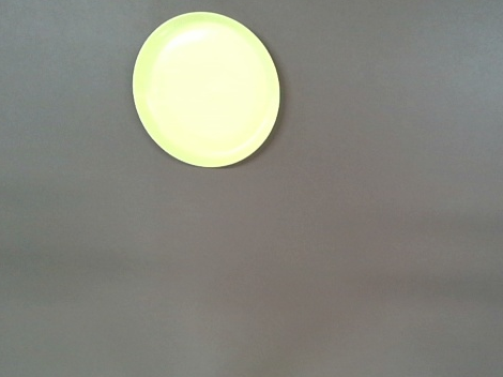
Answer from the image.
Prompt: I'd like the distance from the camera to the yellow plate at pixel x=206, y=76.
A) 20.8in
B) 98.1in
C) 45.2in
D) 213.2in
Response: A) 20.8in

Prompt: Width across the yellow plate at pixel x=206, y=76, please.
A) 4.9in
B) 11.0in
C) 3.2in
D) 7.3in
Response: D) 7.3in

